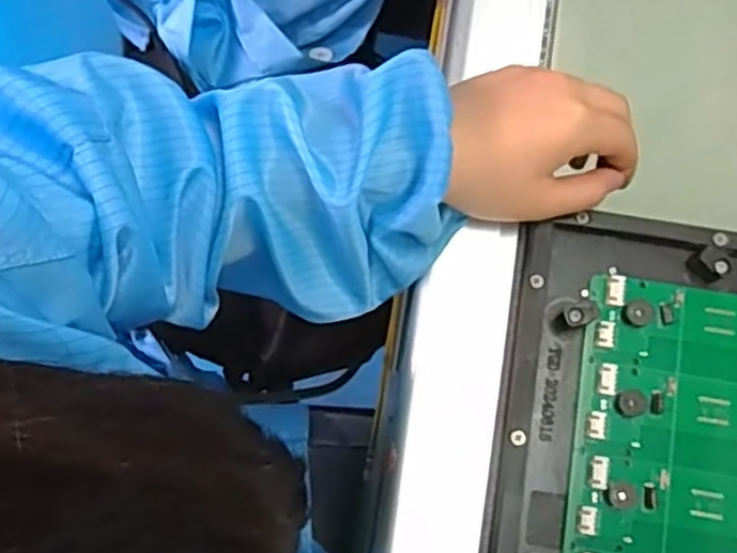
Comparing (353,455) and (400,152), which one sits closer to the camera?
(400,152)

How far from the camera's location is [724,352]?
1.351 feet

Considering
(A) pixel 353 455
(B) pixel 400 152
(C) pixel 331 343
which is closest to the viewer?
(B) pixel 400 152

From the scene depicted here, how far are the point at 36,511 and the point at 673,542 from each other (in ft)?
1.035

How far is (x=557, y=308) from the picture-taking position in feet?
1.360

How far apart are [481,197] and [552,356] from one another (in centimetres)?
9.0

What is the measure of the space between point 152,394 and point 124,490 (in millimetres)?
51

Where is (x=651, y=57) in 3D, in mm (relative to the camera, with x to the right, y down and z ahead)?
(197, -153, 579)

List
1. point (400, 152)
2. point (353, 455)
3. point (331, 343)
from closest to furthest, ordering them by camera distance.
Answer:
point (400, 152) < point (353, 455) < point (331, 343)

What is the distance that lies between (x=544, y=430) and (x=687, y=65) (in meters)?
0.319

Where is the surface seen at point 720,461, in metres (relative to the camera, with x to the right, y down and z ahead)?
(0.171, 0.093, 0.397)

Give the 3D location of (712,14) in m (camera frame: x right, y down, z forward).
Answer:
(0.245, -0.187, 0.597)

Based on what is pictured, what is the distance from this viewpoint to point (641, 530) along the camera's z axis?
0.386 m

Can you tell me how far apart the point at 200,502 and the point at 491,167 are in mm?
216

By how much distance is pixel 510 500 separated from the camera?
38.1cm

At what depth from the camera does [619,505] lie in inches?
15.14

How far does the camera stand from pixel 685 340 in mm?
412

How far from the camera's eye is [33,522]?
175 millimetres

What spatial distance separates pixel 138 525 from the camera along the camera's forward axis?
21.3 centimetres

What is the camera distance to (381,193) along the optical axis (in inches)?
15.12

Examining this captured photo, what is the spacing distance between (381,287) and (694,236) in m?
0.163

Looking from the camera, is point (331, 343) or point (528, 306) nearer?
point (528, 306)
